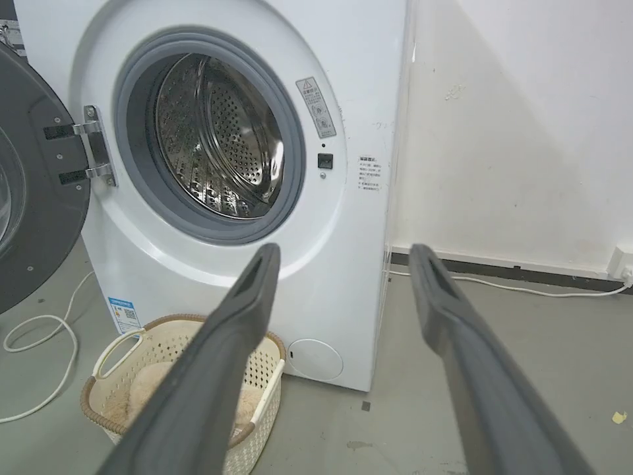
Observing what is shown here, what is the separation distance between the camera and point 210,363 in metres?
0.072

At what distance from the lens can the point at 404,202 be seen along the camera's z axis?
3.277 feet

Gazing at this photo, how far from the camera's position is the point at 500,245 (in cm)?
97.7

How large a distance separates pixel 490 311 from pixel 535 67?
0.647m

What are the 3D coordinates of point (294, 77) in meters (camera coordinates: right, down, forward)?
(-0.029, -0.214, 0.432)

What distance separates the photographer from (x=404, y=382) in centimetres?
69.8

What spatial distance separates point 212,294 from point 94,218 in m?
0.272

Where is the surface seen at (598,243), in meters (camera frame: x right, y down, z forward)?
(0.827, 0.019, 0.888)

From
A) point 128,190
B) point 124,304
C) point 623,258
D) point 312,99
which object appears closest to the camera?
point 312,99

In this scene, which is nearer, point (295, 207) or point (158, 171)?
point (295, 207)

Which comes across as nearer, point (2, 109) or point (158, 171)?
point (2, 109)

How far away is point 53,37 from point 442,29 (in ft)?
2.633

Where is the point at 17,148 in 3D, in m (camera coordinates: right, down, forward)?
(-0.438, -0.131, 0.482)

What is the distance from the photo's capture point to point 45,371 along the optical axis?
74.5 centimetres

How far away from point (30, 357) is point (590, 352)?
135.2 cm

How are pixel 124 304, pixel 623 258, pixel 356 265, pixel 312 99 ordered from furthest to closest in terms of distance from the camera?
pixel 623 258
pixel 124 304
pixel 356 265
pixel 312 99

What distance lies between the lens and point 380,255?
1.610 ft

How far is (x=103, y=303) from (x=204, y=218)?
57.2cm

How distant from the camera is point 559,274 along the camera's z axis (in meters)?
0.954

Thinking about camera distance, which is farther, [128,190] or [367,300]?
[128,190]

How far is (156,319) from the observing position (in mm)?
662

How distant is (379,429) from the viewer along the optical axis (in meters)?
0.611

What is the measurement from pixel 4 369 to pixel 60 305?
0.775 ft
